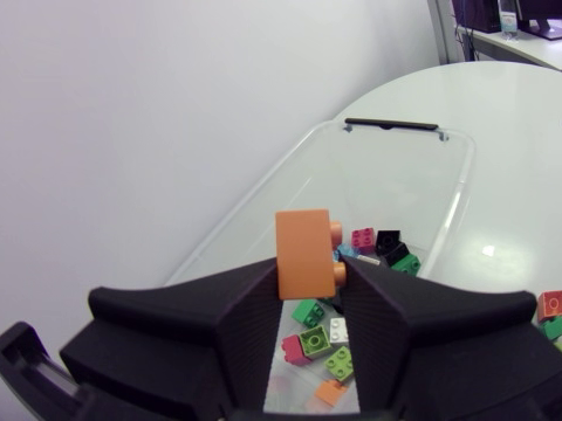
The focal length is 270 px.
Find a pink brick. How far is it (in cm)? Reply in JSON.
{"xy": [295, 357], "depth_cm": 25.5}
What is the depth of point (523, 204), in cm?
30.9
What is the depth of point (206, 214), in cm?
50.4
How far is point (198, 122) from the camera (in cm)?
45.2
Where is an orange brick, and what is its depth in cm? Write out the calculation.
Location: (303, 226)
Edge pixels: (302, 211), (307, 297)
Apparent span = √((307 − 302)² + (297 − 211)²) = 86 px
Physical span ≈ 3.0 cm
Distance = focal length × physical span / apparent span = 270 × 3.0 / 86 = 9.4 cm
